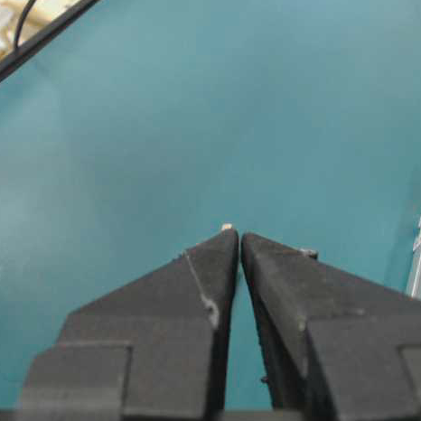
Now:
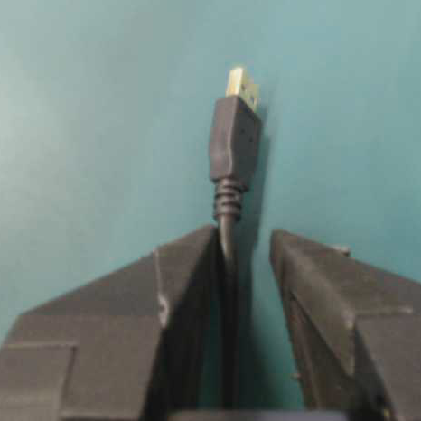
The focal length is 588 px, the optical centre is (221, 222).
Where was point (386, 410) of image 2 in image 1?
on the gripper
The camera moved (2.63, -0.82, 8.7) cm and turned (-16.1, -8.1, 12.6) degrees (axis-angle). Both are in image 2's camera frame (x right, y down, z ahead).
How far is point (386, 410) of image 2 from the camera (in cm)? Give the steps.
Same point in image 1: it moves with the camera, so can't triangulate
Depth by eye ≈ 6.6 cm
